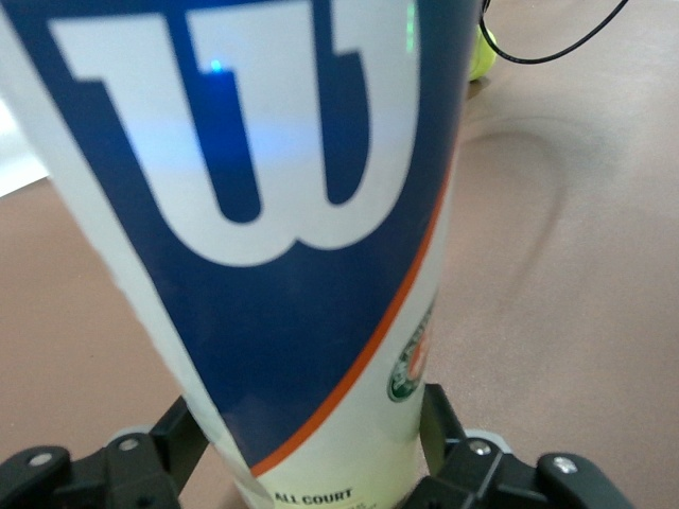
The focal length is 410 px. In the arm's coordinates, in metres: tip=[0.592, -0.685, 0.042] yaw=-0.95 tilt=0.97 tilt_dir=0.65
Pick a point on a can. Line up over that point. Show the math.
Can: at (248, 154)
Going straight down, the gripper lands at: (326, 463)
Offset right in the picture ≈ 0.006 m, after correcting for the viewing angle (in raw pixels, the point is left of the landing spot)
Offset up in the picture ≈ -0.038 m, after correcting for the viewing angle (in raw pixels, the point is above the landing spot)
Picture right, in the arm's axes = (cos(yaw), sin(yaw)) = (cos(-0.95), sin(-0.95)) = (0.582, -0.813)
Picture up, in the arm's axes = (-sin(yaw), cos(yaw)) = (0.813, 0.582)
Move = offset right * picture right + offset up * picture up = 0.006 * (0.582, -0.813) + (-0.038) * (0.813, 0.582) = (-0.027, -0.027) m
New position = tip + move = (0.592, -0.685) + (-0.027, -0.027) = (0.565, -0.712) m
Length of the move = sqrt((-0.027)^2 + (-0.027)^2) = 0.038 m
Lined up before the move (within 0.02 m)? 0.038 >= 0.02, so no
